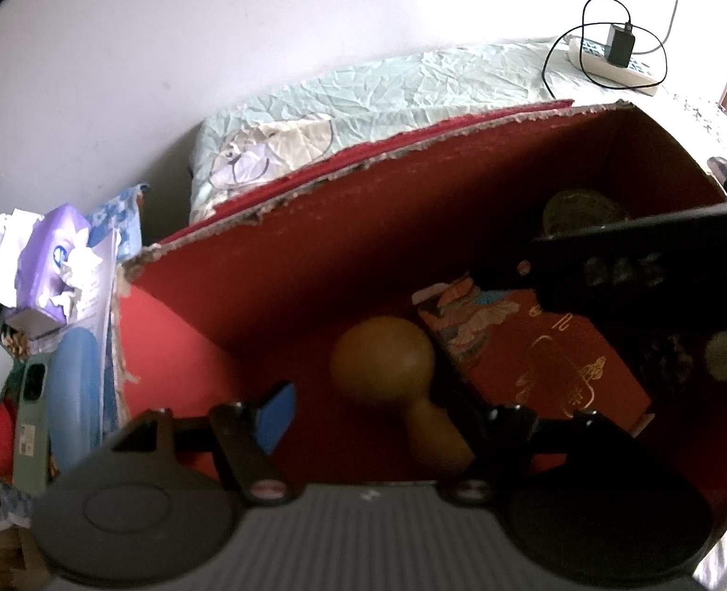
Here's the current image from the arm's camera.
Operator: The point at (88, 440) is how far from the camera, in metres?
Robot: It's about 0.219 metres away.
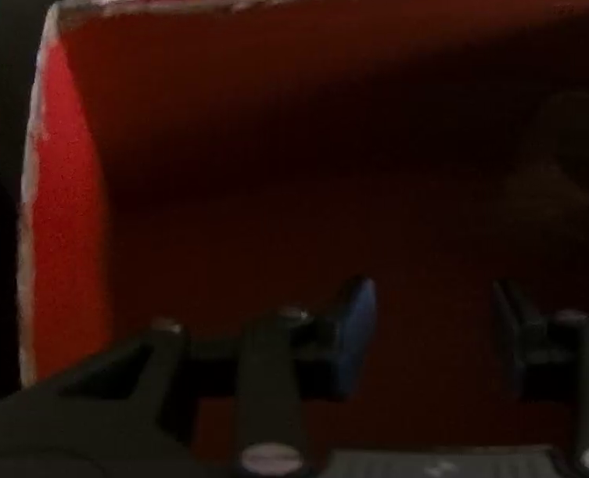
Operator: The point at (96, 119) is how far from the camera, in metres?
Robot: It's about 0.239 metres away.
